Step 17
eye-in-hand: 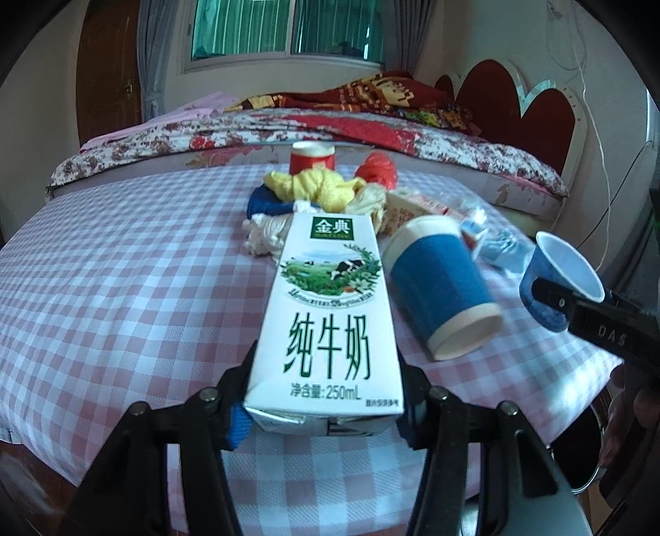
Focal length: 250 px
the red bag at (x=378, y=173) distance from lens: 29.8 centimetres
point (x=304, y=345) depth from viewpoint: 8.8 centimetres
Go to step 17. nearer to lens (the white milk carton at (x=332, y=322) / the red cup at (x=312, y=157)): the white milk carton
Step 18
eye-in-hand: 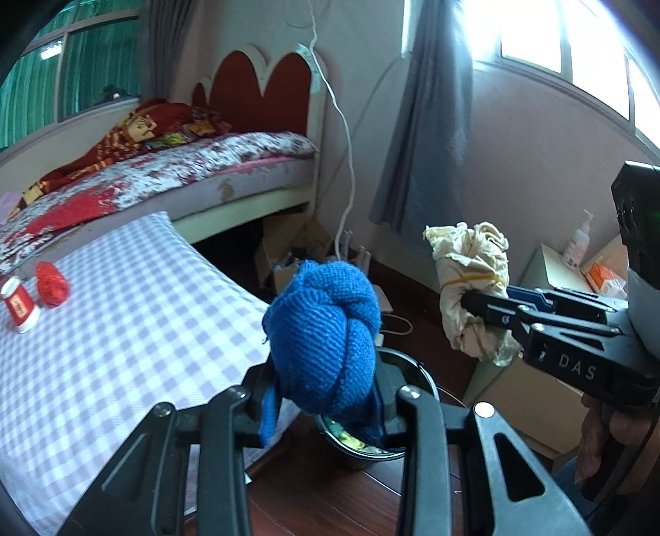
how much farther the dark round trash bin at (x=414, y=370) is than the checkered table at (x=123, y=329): 22.7 centimetres
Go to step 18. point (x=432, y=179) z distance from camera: 60.4 centimetres
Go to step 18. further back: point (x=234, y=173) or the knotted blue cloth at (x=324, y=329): point (x=234, y=173)
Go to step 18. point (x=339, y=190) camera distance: 104.0 centimetres
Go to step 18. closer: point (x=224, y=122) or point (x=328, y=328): point (x=328, y=328)
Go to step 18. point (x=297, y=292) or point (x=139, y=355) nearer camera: point (x=297, y=292)
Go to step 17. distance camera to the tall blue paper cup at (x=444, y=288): 13.5 centimetres
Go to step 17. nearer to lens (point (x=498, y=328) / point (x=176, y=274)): point (x=498, y=328)
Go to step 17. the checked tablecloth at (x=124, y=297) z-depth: 17.5 centimetres
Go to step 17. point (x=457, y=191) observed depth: 43.7 centimetres
